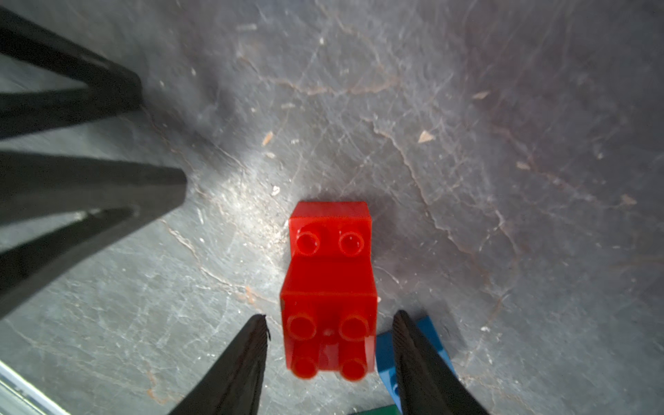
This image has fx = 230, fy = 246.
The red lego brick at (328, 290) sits 23 mm from the gripper's fingertips.
